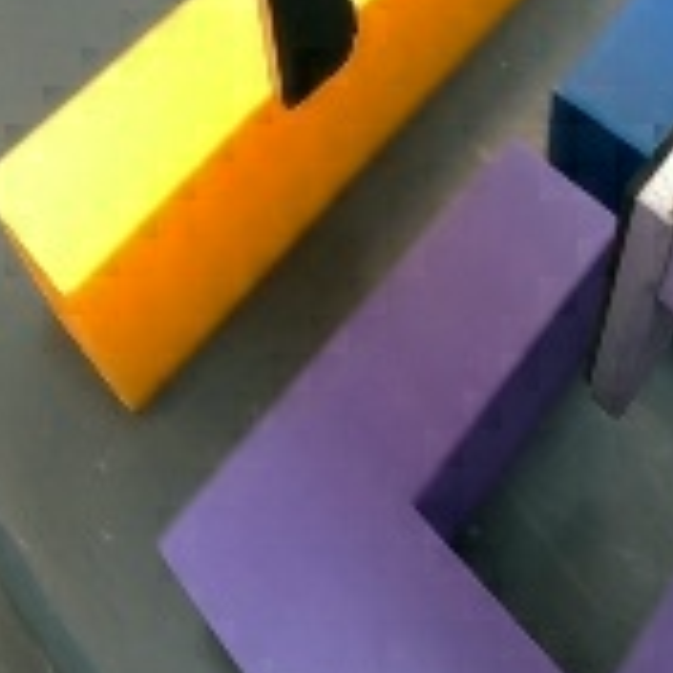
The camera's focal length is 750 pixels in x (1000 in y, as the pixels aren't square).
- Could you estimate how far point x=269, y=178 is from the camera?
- 0.184 meters
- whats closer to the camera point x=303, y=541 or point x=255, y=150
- Point x=303, y=541
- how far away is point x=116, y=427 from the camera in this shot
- 0.184 meters
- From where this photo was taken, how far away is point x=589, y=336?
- 0.168 meters
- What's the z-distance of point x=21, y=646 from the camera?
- 0.150 meters
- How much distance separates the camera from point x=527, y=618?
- 0.148 meters
